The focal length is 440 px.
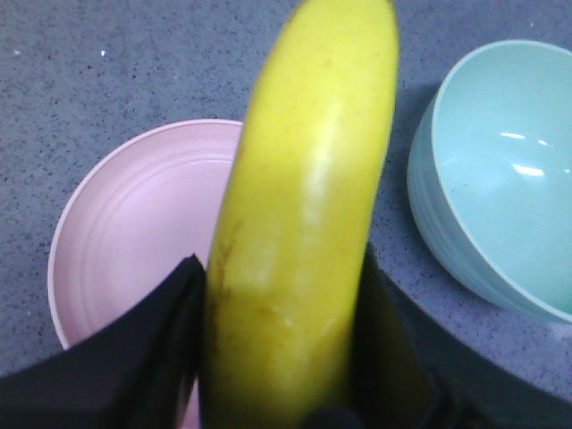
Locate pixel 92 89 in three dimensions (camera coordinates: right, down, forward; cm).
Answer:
(-14.1, -7.6, 32.1)

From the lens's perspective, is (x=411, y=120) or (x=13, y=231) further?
(x=411, y=120)

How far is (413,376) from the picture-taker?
7.9 centimetres

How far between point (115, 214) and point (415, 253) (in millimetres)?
217

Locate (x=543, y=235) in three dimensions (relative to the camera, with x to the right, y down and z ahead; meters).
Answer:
(0.205, 0.032, 0.352)

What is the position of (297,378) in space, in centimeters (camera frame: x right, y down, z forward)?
(0.2, 4.0, 9.6)

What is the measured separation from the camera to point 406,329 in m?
0.09

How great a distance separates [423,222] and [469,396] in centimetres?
22.4

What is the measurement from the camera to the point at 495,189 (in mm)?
366

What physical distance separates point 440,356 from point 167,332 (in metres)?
0.05

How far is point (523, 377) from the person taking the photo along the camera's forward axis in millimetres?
322

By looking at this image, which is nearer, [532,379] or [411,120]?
[532,379]

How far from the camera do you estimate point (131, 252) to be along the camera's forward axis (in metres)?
0.28

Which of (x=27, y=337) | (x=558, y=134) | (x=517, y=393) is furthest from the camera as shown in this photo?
(x=558, y=134)

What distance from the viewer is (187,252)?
0.29 metres

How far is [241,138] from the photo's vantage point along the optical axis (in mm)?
111

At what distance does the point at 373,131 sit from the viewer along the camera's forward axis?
10.8 centimetres

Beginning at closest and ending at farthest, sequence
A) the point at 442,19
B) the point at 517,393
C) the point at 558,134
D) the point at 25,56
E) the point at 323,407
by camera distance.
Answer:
the point at 517,393
the point at 323,407
the point at 25,56
the point at 558,134
the point at 442,19

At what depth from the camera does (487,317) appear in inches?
13.05

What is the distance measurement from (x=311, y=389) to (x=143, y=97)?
28.2 centimetres

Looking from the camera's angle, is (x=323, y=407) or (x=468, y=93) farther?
(x=468, y=93)

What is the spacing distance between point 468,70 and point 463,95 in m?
0.03

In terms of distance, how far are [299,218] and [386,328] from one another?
0.03 metres
